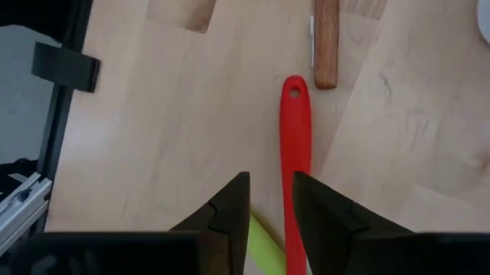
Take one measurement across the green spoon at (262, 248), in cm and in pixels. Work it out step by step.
Physical span ≈ 1.7 cm
Endpoints: (251, 258), (273, 239)
Span in pixels = √((273 - 251)² + (258 - 239)²) = 29 px
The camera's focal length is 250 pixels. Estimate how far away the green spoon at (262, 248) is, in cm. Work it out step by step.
Distance = focal length · physical span / span in pixels = 250 · 1.7 / 29 = 14.7 cm
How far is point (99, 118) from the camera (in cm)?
17.9
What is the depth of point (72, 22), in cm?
17.9
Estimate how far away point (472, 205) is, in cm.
12.6
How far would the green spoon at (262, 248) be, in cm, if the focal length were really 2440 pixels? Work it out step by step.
Distance = focal length · physical span / span in pixels = 2440 · 1.7 / 29 = 143.0 cm
